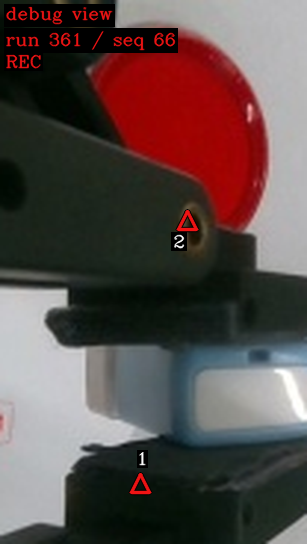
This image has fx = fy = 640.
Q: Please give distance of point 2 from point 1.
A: 3.7 cm
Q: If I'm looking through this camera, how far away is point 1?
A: 8.7 cm
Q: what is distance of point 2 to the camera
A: 8.1 cm
